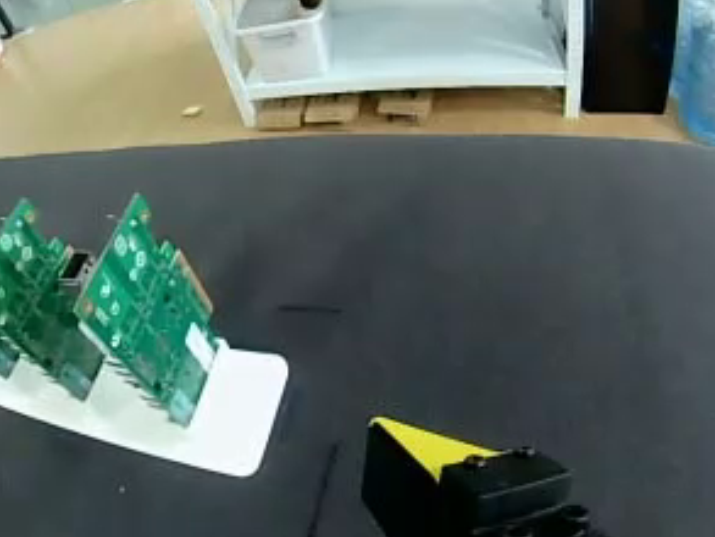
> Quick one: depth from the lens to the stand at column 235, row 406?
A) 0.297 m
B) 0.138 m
A) 0.297 m
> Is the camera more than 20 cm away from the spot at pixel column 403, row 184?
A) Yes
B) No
A) Yes
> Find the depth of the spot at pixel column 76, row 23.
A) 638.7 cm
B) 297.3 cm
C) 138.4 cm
B) 297.3 cm
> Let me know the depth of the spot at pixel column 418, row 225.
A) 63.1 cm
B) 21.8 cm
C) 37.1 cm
C) 37.1 cm
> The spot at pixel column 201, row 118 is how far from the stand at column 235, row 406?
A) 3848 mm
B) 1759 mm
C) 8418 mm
B) 1759 mm
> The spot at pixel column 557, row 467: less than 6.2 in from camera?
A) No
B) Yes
B) Yes
